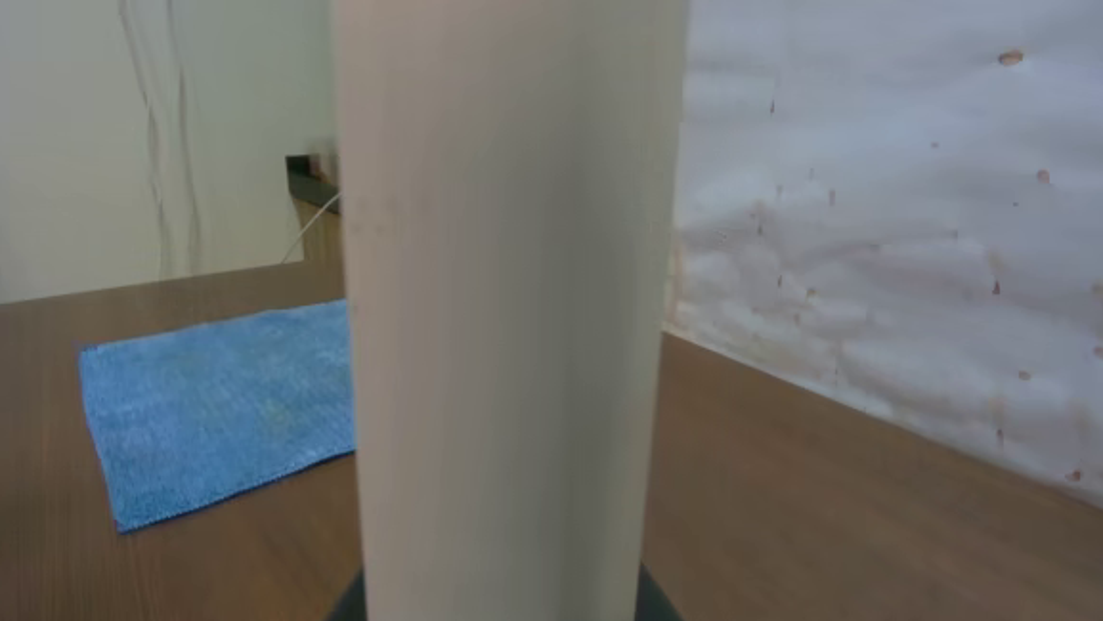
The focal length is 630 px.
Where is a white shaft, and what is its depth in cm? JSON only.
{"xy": [509, 96], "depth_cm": 4.4}
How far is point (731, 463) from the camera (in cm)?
41.5
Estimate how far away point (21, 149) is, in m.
1.39
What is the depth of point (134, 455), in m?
0.42
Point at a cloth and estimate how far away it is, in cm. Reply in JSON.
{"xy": [220, 398], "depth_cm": 49.1}
